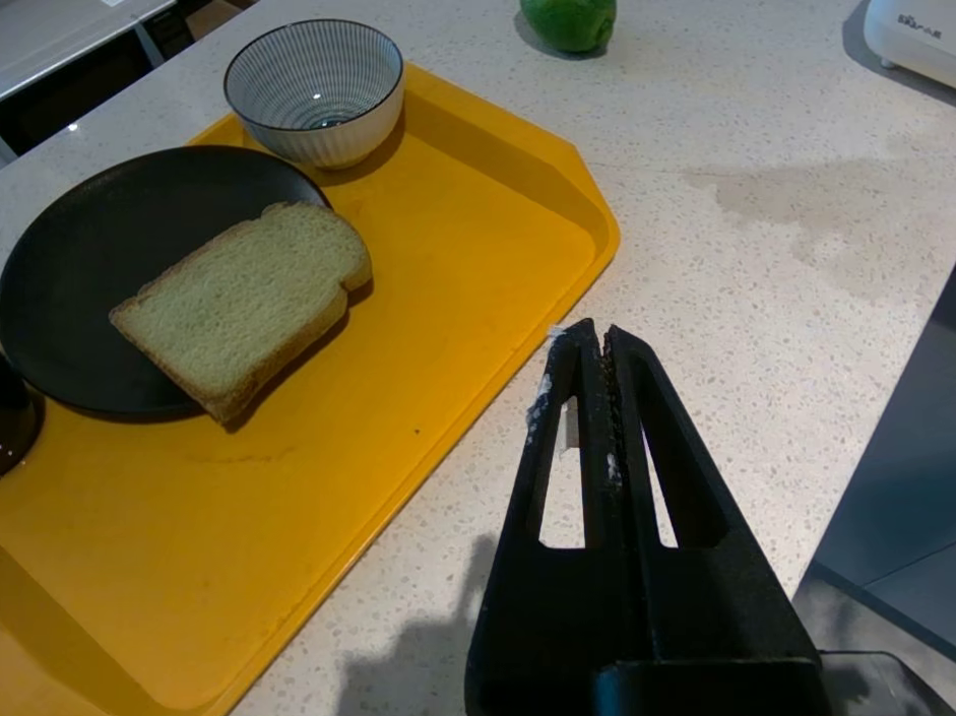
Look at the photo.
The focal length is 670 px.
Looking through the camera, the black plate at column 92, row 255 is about 0.421 m away.
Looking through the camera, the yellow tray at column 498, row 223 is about 0.453 m away.
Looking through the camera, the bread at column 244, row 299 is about 0.375 m away.
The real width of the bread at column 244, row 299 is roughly 0.133 m.
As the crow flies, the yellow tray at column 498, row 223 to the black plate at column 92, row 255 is 0.258 m.
